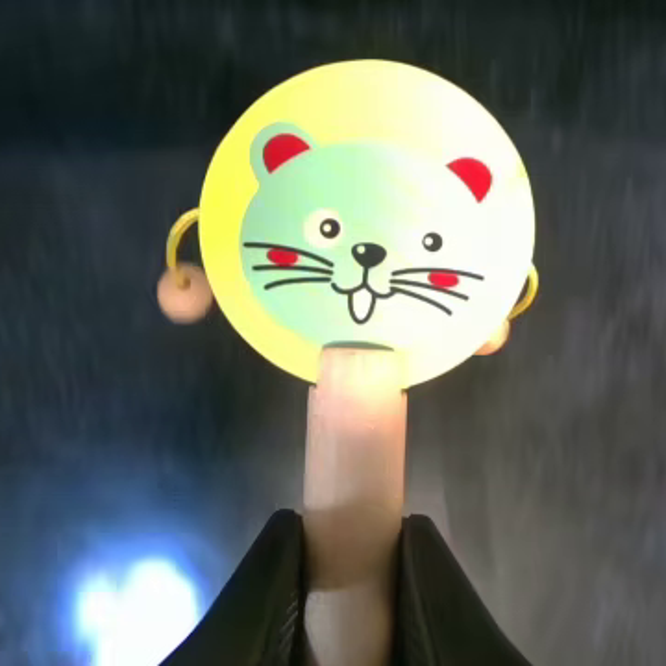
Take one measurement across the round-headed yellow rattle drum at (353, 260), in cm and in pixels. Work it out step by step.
True size ≈ 4.5 cm
Opposite edges: (301, 376), (437, 78)
Size in the image = √((437 - 301)² + (376 - 78)²) = 328 px
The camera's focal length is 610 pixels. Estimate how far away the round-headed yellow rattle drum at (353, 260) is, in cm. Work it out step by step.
Depth = focal length · true size / size in the image = 610 · 4.5 / 328 = 8.4 cm
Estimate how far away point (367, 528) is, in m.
0.082
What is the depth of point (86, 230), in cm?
22.7
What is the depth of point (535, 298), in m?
0.260
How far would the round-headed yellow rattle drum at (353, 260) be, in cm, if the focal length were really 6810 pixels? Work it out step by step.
Depth = focal length · true size / size in the image = 6810 · 4.5 / 328 = 93.4 cm
